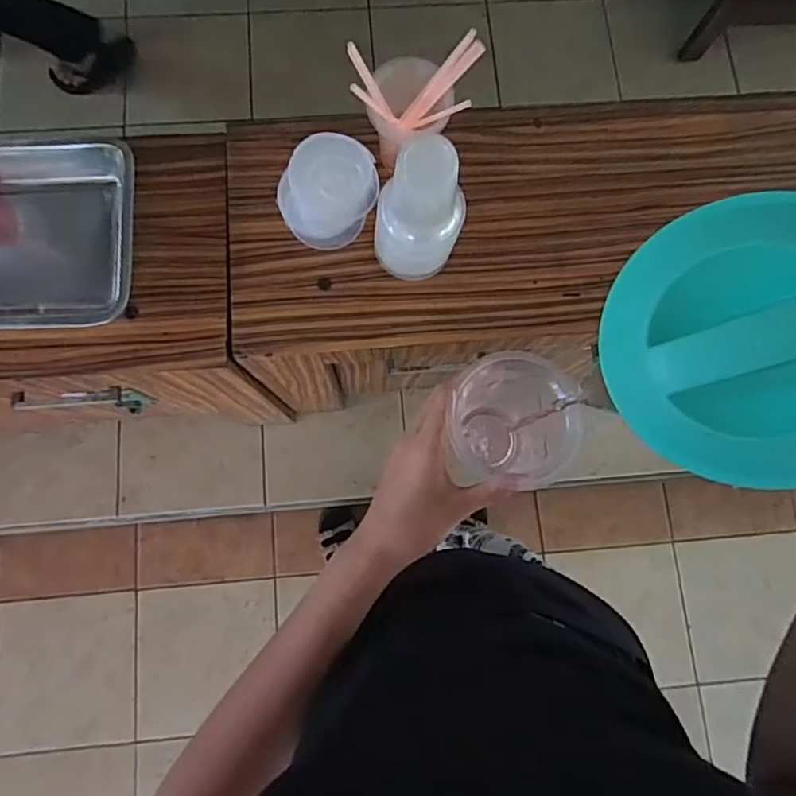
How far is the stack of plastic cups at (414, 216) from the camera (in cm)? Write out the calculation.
Edges: (429, 133), (412, 282)
Physical size ≈ 15.2 cm
Size in the image = √((429 − 412)² + (282 − 133)²) = 150 px
Focal length ≈ 580 px
Depth = focal length × physical size ÷ size in the image = 580 × 15.2 ÷ 150 = 58.8 cm
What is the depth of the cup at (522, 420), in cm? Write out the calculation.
Edges: (515, 351), (515, 490)
Physical size ≈ 9.9 cm
Size in the image = 490 − 351 = 139 px
Depth = focal length × physical size ÷ size in the image = 580 × 9.9 ÷ 139 = 41.3 cm
